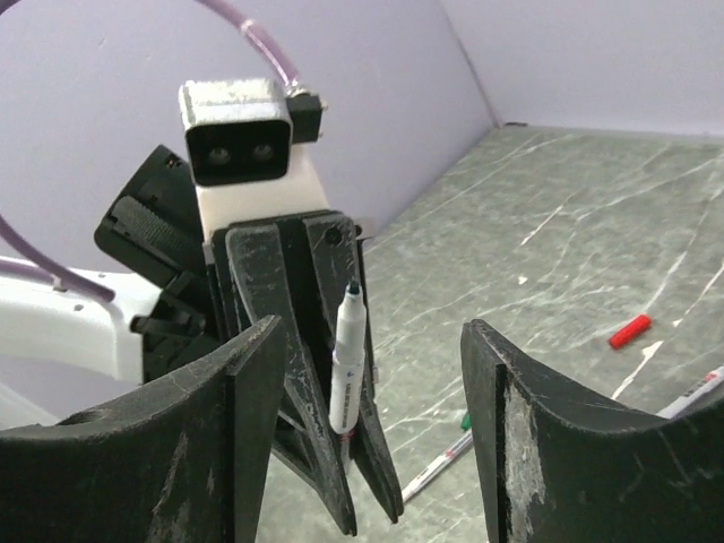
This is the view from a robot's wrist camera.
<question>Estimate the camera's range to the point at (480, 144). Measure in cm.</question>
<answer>Around 88.4 cm.</answer>
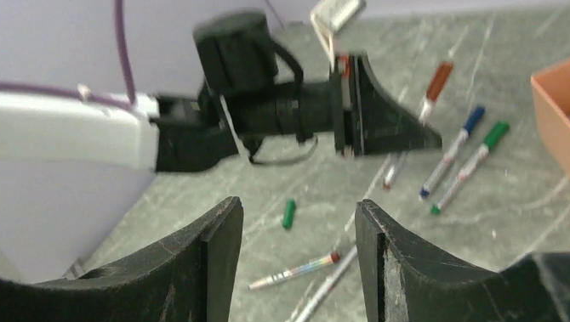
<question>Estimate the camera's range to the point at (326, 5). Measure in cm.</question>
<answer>Around 32.4 cm.</answer>
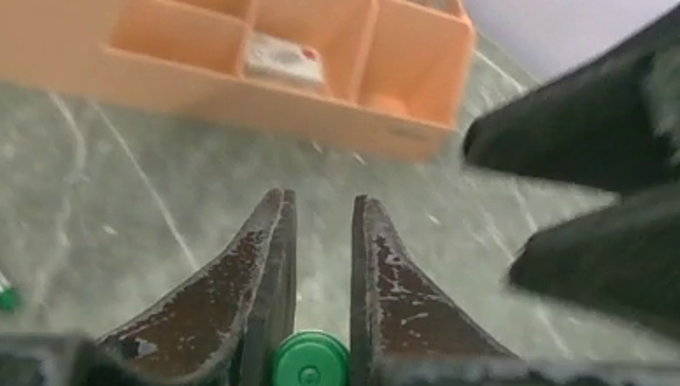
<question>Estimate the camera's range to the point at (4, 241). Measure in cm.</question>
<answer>Around 37.0 cm.</answer>
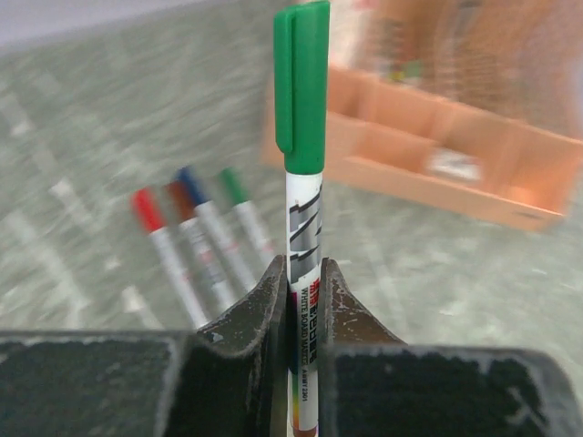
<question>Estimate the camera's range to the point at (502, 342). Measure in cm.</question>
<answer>Around 35.6 cm.</answer>
